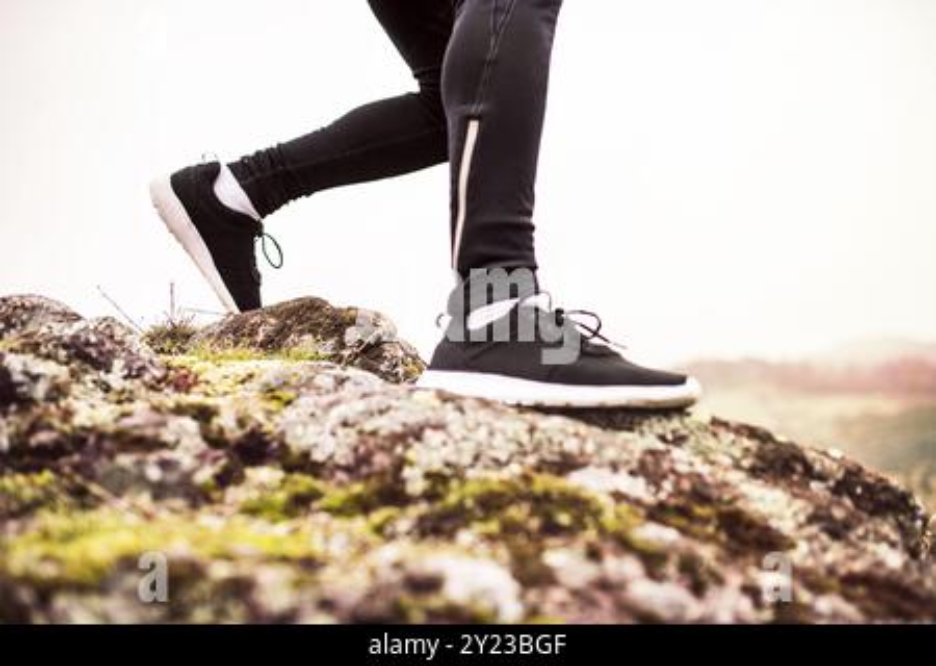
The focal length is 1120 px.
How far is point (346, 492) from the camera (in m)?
0.884
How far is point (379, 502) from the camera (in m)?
0.874
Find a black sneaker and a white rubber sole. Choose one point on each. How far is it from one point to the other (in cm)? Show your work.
Black sneaker: at (548, 363), depth ≈ 104.4 cm
White rubber sole: at (560, 392), depth ≈ 103.3 cm
Offset across the image ≈ 2.9 cm
Depth offset = 104.4 − 103.3 = 1.1 cm
Straight-line distance = √(offset across the image² + depth offset²) = √(2.9² + 1.1²) = 3.1 cm
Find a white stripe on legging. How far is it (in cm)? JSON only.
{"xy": [464, 186], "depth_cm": 107.7}
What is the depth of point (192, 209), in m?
1.389
